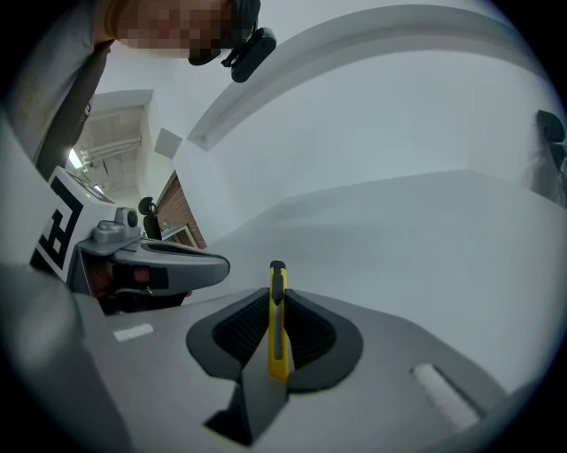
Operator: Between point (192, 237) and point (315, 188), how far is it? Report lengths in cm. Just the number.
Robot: 250
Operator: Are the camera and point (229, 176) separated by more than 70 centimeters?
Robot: Yes.
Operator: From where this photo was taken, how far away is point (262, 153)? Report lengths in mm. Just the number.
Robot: 811
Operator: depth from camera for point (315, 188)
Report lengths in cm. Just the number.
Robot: 75
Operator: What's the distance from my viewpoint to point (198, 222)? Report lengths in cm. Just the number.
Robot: 133
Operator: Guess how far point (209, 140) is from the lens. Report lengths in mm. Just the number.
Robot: 989
